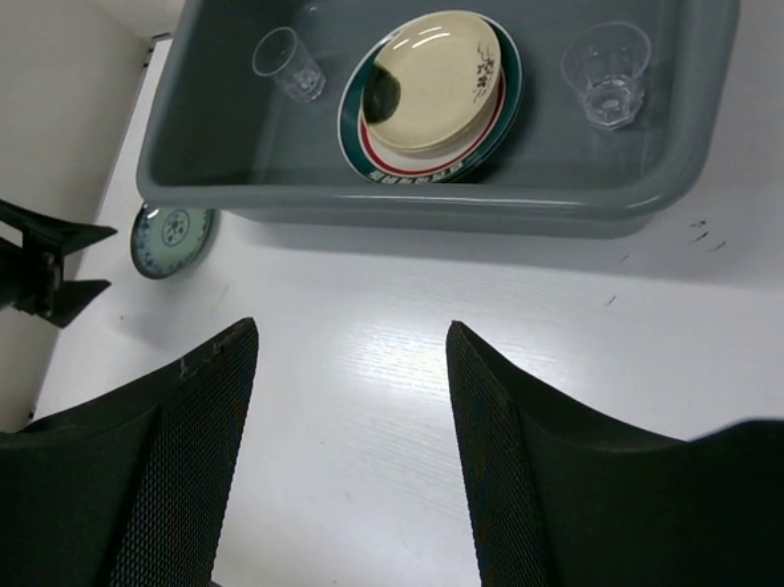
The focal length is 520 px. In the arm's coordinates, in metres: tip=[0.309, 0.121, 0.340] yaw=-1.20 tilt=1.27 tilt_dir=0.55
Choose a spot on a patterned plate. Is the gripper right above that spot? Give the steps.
Patterned plate: at (375, 162)
Spot straight below the gripper: (567, 409)
Offset right in the image ≈ -0.157 m
Offset up in the image ≈ 0.252 m
Image right, in the arm's axes = (cos(yaw), sin(yaw)) = (cos(-1.20), sin(-1.20)) = (0.362, -0.932)
Image up, in the arm's axes = (-sin(yaw), cos(yaw)) = (0.932, 0.362)
Move = offset right · image right + offset up · image up = -0.157 · (0.362, -0.932) + 0.252 · (0.932, 0.362) = (0.178, 0.238) m
New position = tip + move = (0.309, 0.121) + (0.178, 0.238) = (0.487, 0.359) m
Length of the move = √(0.178² + 0.238²) = 0.297 m
Lined up (within 0.02 m)? 0.297 ≥ 0.02, so no
